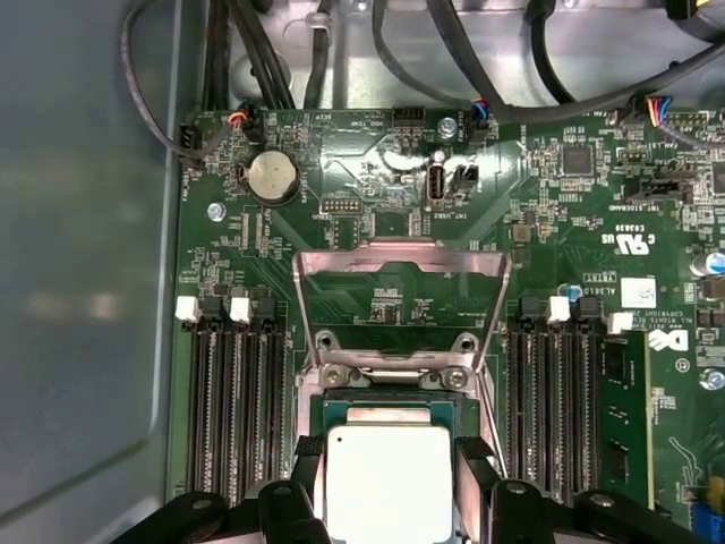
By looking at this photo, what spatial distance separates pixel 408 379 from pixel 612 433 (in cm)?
7.4

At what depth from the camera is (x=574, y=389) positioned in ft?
0.55

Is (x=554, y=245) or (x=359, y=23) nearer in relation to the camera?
(x=554, y=245)

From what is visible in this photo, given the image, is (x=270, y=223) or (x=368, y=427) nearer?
(x=368, y=427)

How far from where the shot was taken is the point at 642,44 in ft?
0.64

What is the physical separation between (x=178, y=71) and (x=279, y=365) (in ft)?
0.42

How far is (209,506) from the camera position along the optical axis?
0.10 metres

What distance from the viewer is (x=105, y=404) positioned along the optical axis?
14.4 centimetres

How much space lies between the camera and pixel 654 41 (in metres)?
0.20

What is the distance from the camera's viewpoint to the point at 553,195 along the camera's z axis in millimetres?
178

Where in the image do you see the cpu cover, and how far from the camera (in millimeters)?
(329,263), 178 millimeters

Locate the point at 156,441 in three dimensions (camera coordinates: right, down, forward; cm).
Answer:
(-8.0, 6.3, 17.3)

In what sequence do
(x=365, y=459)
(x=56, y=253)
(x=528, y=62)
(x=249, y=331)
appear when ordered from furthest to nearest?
(x=528, y=62) > (x=249, y=331) > (x=365, y=459) > (x=56, y=253)

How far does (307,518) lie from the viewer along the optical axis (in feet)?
0.31

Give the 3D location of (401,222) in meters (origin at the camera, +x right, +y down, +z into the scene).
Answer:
(0.016, -0.022, 0.181)

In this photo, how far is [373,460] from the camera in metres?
0.15

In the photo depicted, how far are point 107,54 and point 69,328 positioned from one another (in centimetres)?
8.7

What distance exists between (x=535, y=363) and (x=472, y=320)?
28 millimetres
